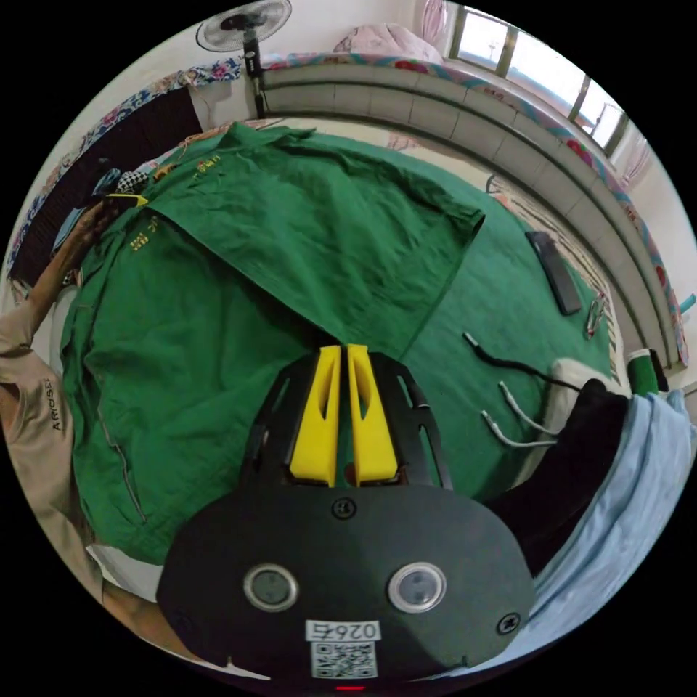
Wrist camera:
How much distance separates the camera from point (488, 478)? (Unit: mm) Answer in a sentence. It's about 181 millimeters away.
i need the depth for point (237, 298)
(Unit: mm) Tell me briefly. Around 207 millimeters.
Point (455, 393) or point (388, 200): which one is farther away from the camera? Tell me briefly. Looks like point (388, 200).
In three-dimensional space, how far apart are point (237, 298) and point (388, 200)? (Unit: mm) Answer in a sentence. That's roughly 273 millimeters.
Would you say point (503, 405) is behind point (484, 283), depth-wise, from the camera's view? nope
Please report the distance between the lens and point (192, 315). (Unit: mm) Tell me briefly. Roughly 205 millimeters from the viewpoint.
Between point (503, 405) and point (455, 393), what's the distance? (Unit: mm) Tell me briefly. roughly 74 millimeters
